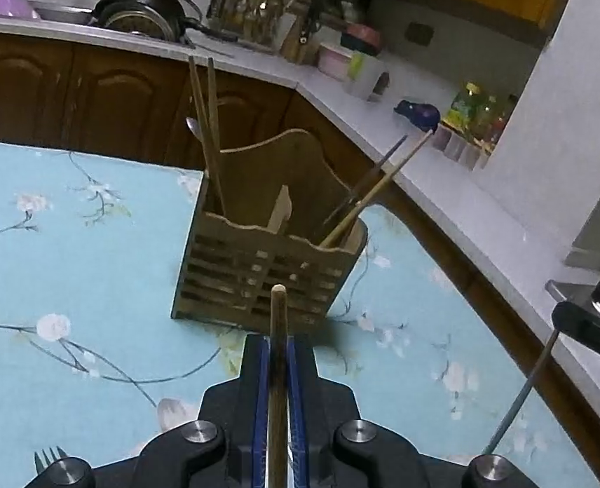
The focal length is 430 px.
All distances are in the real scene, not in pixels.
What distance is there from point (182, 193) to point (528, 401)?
0.581m

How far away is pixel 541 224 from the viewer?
0.977 meters

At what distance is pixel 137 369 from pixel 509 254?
73.9 cm

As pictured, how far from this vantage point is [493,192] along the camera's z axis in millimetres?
1143

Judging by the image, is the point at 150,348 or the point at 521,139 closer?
the point at 150,348

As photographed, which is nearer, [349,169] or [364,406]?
[364,406]

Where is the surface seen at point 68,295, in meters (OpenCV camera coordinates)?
(-0.233, 0.053, 0.398)

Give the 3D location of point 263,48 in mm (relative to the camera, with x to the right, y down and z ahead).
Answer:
(-140, -787, 1646)

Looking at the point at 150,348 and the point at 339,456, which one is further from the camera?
the point at 150,348

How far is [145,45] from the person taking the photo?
114.8cm

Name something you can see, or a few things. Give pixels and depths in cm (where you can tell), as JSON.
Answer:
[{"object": "slatted wooden caddy", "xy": [272, 270], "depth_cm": 41.9}, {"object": "wooden chopstick", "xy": [277, 432]}, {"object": "fork", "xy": [49, 458]}]

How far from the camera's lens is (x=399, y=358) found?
52.3cm

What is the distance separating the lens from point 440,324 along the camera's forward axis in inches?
24.40

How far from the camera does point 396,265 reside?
717 millimetres

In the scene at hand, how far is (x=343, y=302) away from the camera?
57.9cm

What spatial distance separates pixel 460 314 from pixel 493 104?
1.019m

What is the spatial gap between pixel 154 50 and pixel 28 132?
0.483 m

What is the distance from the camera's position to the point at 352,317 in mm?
561
